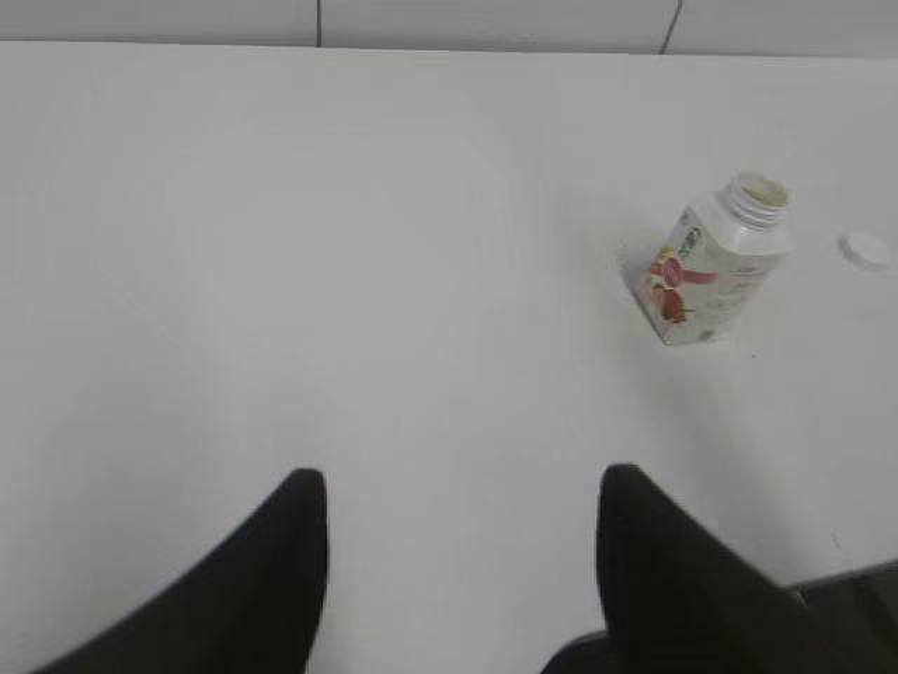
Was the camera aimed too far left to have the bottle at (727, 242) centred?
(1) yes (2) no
1
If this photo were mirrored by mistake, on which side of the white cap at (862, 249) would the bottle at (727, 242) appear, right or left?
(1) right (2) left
1
